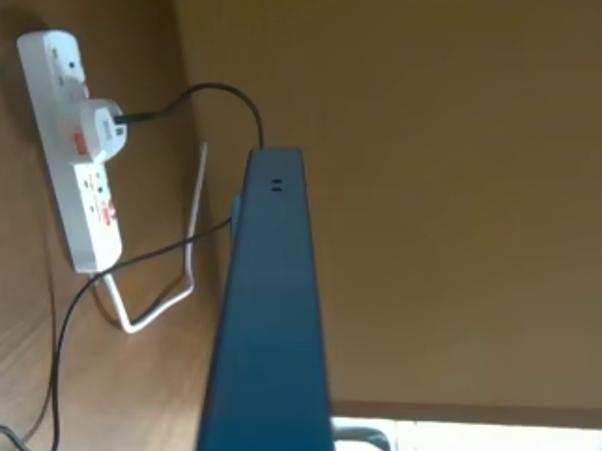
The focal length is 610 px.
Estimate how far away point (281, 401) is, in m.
0.091
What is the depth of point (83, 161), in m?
0.504
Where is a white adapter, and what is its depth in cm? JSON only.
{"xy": [85, 137], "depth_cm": 49.2}
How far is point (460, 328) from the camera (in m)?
0.941
